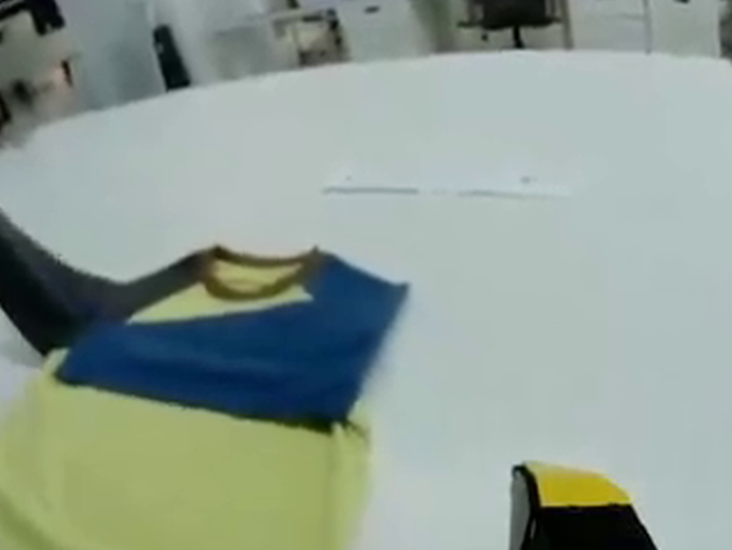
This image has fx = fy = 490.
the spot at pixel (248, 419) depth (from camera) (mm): 355
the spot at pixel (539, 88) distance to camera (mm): 780
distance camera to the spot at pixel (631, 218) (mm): 464
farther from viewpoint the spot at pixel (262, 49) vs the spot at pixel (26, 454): spot at pixel (262, 49)
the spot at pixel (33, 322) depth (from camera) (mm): 437
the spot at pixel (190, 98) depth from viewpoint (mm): 1235
